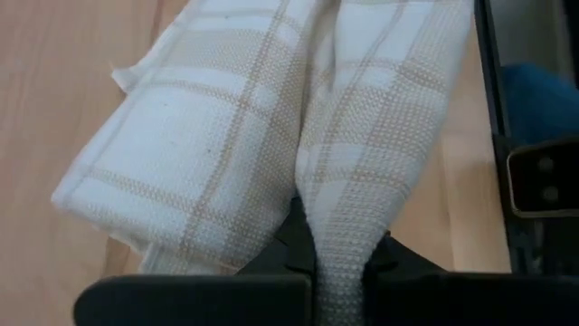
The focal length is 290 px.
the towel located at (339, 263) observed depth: 7.2 cm.
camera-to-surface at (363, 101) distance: 9.5 cm.
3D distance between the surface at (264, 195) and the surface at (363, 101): 4.7 cm.
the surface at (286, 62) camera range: 12.0 cm.
